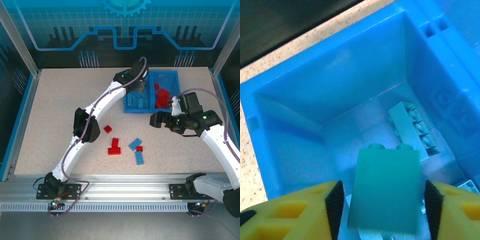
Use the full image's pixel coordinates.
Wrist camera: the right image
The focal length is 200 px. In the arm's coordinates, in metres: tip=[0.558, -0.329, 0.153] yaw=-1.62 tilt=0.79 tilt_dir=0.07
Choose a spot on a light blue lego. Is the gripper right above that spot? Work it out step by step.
Light blue lego: at (384, 190)
Spot straight below the gripper: (384, 191)
Gap right in the image ≈ 0.000 m
Gap up in the image ≈ 0.000 m
Image right, in the arm's axes = (cos(yaw), sin(yaw)) = (cos(-1.62), sin(-1.62)) = (-0.049, -0.999)
Image up, in the arm's axes = (-sin(yaw), cos(yaw)) = (0.999, -0.049)
Move = gap right × image right + gap up × image up = 0.000 × (-0.049, -0.999) + 0.000 × (0.999, -0.049) = (0.000, 0.000) m
Goal = tip + move = (0.558, -0.329) + (0.000, 0.000) = (0.558, -0.329) m
Length of the move = √(0.000² + 0.000²) = 0.000 m
Lined up (within 0.02 m)? 0.000 < 0.02, so yes
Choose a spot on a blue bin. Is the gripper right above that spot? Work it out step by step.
Blue bin: at (286, 95)
Spot straight below the gripper: (384, 191)
Gap right in the image ≈ -0.090 m
Gap up in the image ≈ 0.074 m
Image right, in the arm's axes = (cos(yaw), sin(yaw)) = (cos(-1.62), sin(-1.62)) = (-0.049, -0.999)
Image up, in the arm's axes = (-sin(yaw), cos(yaw)) = (0.999, -0.049)
Move = gap right × image right + gap up × image up = -0.090 × (-0.049, -0.999) + 0.074 × (0.999, -0.049) = (0.078, 0.086) m
Goal = tip + move = (0.558, -0.329) + (0.078, 0.086) = (0.636, -0.243) m
Length of the move = √(0.078² + 0.086²) = 0.116 m
Lined up (within 0.02 m)? 0.116 ≥ 0.02, so no
